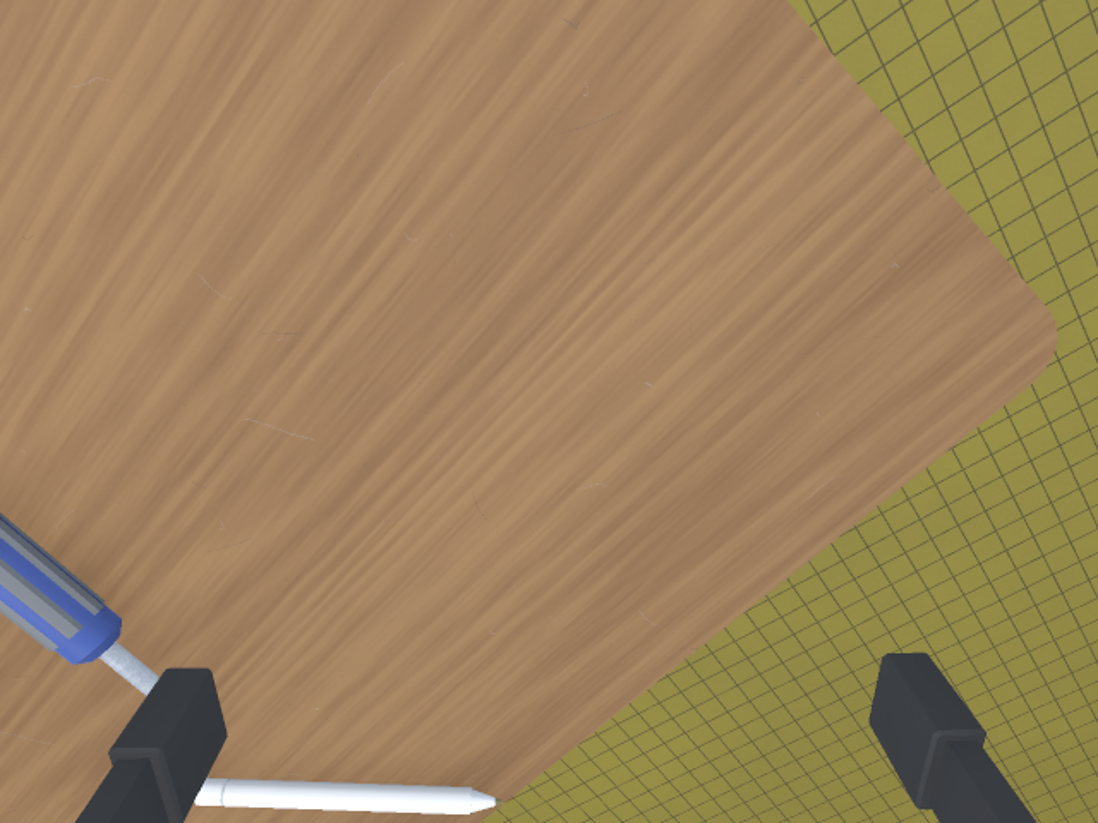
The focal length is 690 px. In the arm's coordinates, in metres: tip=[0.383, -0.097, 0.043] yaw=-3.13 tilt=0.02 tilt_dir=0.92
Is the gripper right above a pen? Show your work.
Pen: at (342, 796)
Going straight down, the gripper lands at: (548, 464)
Error right in the picture ≈ -0.072 m
Error up in the picture ≈ -0.122 m
Picture right, in the arm's axes = (cos(yaw), sin(yaw)) = (cos(-3.13), sin(-3.13)) = (-1.000, -0.012)
Picture up, in the arm's axes = (-sin(yaw), cos(yaw)) = (0.012, -1.000)
Move = error right × picture right + error up × picture up = -0.072 × (-1.000, -0.012) + (-0.122) × (0.012, -1.000) = (0.071, 0.123) m
New position = tip + move = (0.383, -0.097) + (0.071, 0.123) = (0.454, 0.026) m
Length of the move = √(0.071² + 0.123²) = 0.142 m
Lined up (within 0.02 m)? 0.142 ≥ 0.02, so no
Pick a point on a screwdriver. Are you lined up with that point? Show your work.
Screwdriver: at (60, 609)
Going straight down, the gripper lands at: (548, 464)
Error right in the picture ≈ -0.138 m
Error up in the picture ≈ -0.036 m
Picture right, in the arm's axes = (cos(yaw), sin(yaw)) = (cos(-3.13), sin(-3.13)) = (-1.000, -0.012)
Picture up, in the arm's axes = (-sin(yaw), cos(yaw)) = (0.012, -1.000)
Move = error right × picture right + error up × picture up = -0.138 × (-1.000, -0.012) + (-0.036) × (0.012, -1.000) = (0.138, 0.038) m
New position = tip + move = (0.383, -0.097) + (0.138, 0.038) = (0.521, -0.059) m
Length of the move = √(0.138² + 0.038²) = 0.143 m
Lined up (within 0.02 m)? 0.143 ≥ 0.02, so no
